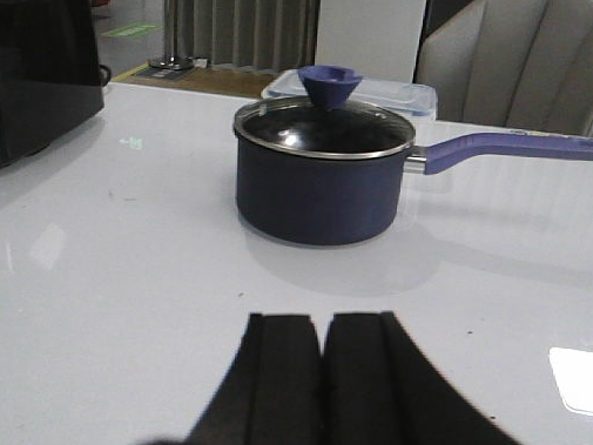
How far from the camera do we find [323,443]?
0.085 metres

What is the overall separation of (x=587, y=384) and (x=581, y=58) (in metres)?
1.201

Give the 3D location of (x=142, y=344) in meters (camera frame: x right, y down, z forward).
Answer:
(-0.102, 0.081, 0.391)

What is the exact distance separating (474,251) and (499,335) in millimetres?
120

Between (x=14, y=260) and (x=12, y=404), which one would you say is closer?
(x=12, y=404)

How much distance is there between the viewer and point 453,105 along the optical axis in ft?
5.237

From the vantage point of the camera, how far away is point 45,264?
46.4 cm

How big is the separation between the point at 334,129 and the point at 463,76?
118.2 centimetres

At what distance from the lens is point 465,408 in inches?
3.35

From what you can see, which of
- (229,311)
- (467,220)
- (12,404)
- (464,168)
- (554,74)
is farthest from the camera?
(554,74)

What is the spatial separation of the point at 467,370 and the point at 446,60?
130.6 cm

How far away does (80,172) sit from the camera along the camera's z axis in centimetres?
61.4

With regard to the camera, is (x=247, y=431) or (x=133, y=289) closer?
(x=247, y=431)

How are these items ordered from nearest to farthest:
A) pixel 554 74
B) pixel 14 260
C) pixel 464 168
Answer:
pixel 14 260 < pixel 464 168 < pixel 554 74

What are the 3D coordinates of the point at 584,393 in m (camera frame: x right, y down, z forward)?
(0.187, 0.111, 0.378)

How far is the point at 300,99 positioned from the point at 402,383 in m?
0.507

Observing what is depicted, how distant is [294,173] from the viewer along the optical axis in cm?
48.5

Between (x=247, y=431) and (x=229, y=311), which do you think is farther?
(x=229, y=311)

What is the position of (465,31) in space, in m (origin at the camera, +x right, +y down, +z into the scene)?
(0.453, -0.513, 1.529)

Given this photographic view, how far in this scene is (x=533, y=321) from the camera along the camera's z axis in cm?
44.4

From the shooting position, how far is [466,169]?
706 mm

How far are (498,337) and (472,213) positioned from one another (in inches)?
8.06

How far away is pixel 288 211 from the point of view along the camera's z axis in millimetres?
505
